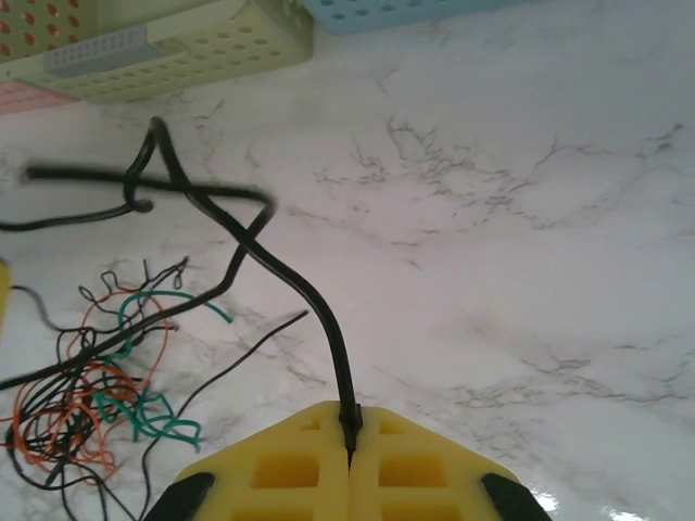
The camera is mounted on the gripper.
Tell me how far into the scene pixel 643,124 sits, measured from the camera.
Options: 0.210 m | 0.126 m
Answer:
0.210 m
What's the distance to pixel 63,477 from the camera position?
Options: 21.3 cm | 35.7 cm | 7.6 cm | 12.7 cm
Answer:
35.7 cm
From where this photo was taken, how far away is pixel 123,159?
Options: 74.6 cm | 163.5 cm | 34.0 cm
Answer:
34.0 cm
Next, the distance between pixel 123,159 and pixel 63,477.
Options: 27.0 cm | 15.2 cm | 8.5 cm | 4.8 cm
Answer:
27.0 cm
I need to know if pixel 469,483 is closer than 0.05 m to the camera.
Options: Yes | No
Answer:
No
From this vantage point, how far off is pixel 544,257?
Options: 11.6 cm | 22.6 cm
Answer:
22.6 cm
